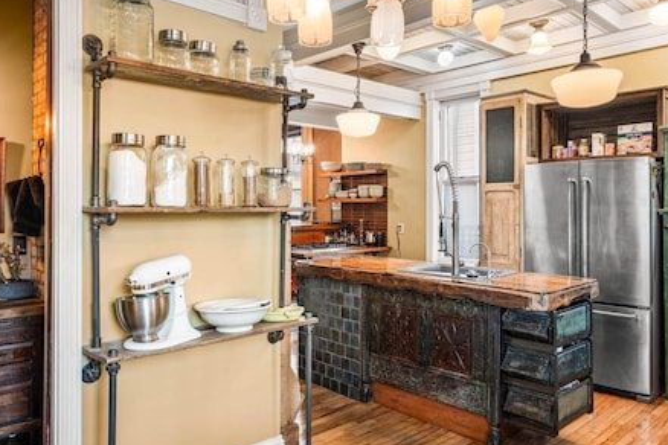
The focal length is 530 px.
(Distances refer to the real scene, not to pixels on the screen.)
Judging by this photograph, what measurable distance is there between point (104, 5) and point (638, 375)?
421 cm

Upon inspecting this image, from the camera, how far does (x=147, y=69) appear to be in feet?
6.71

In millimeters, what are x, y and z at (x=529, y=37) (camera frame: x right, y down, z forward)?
(1829, -1746, 5161)

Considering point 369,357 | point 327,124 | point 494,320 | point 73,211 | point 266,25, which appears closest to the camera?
point 73,211

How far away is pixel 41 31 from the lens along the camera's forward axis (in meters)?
2.69

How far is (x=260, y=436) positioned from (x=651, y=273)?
10.2 feet

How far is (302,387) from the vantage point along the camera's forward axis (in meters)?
4.28

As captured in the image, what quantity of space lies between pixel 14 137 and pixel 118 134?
1.60 meters

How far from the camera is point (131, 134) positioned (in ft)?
6.64

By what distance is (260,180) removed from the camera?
2.57 meters

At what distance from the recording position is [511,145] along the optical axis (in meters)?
4.96

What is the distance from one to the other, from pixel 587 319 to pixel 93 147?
9.50 feet

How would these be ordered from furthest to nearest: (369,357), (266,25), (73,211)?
(369,357), (266,25), (73,211)

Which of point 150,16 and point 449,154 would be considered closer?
point 150,16

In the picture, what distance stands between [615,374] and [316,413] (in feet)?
7.53

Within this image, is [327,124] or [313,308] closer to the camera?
[313,308]

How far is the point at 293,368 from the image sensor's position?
127 inches

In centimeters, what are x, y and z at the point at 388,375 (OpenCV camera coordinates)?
(36, 105, 370)

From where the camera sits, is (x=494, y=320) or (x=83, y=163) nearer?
(x=83, y=163)

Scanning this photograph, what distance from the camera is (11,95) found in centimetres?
311

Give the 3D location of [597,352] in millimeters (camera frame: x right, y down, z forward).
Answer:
(2007, 1000, 4283)

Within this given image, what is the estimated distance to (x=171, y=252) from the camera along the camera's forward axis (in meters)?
2.34

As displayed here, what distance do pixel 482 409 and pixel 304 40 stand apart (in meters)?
2.33
